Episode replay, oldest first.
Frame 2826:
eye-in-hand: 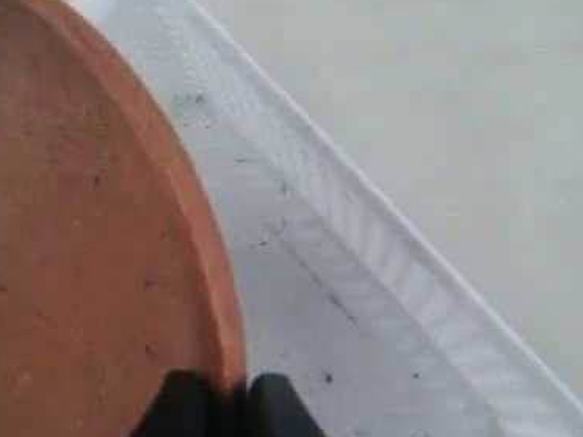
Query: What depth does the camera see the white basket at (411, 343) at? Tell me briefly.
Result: The white basket at (411, 343) sits about 305 millimeters away.
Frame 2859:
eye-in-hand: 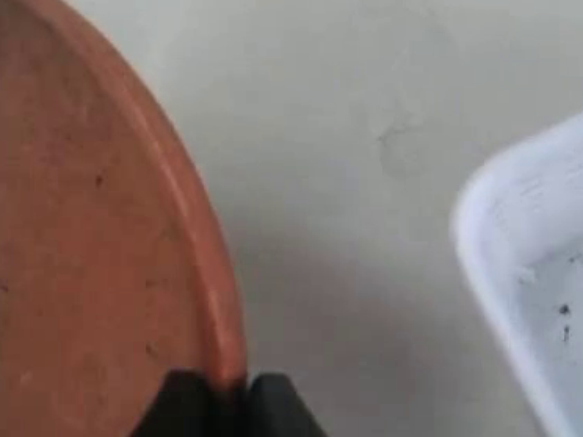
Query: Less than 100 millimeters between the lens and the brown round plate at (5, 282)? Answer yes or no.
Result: No
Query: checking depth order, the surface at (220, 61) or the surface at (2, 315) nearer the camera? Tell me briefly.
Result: Pretty sure it's the surface at (2, 315).
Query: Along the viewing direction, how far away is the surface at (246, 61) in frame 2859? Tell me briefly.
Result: 286 millimeters or so.
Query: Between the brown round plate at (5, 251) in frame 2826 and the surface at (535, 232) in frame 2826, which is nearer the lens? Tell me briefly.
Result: Going with the brown round plate at (5, 251) in frame 2826.
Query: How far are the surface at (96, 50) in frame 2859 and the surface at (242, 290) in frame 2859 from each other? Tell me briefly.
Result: Around 158 millimeters.
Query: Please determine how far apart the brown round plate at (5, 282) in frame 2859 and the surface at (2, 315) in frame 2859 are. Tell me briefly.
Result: Looks like 8 millimeters.
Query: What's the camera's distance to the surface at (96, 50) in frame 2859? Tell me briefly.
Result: About 120 millimeters from the camera.
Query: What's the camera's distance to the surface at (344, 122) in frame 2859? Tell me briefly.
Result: Roughly 271 millimeters.
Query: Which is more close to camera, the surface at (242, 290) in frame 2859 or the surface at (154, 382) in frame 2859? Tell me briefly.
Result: The surface at (154, 382) in frame 2859, by the look of it.
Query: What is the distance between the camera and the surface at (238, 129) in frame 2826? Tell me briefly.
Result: It's about 335 millimeters away.
